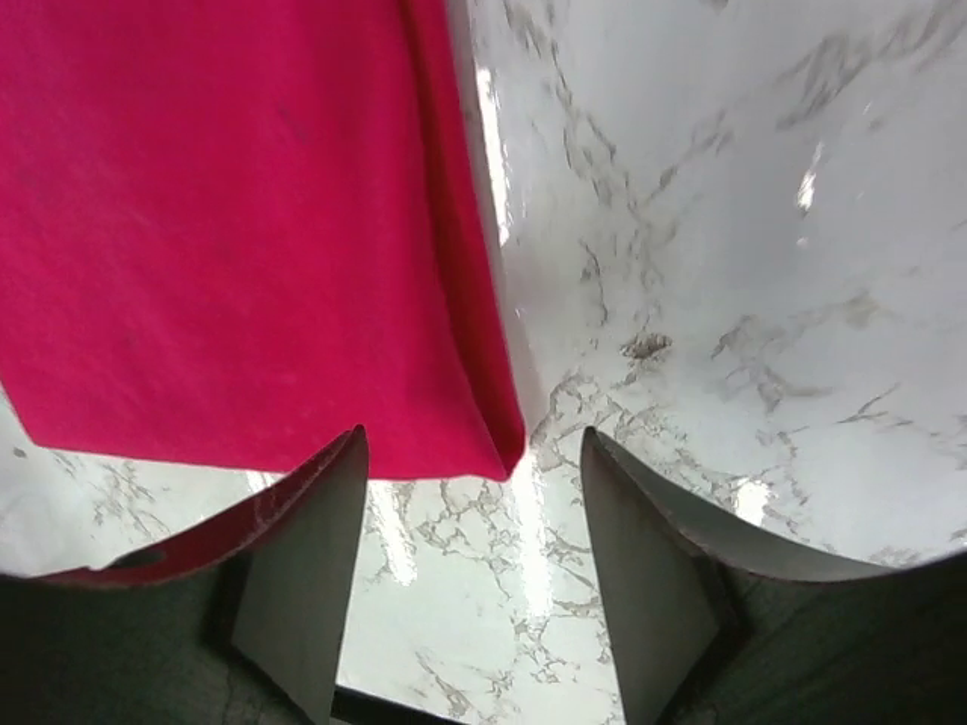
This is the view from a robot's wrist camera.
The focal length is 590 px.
If someone slid the marble at (x=727, y=218) farther out on the gripper's same side, would it move right or left as seen by the camera?
(A) right (B) left
A
If you counted objects on each side of the photo's vertical midline, which side's count, left or right, would include the marble at (x=727, y=218)?
(A) left (B) right
B
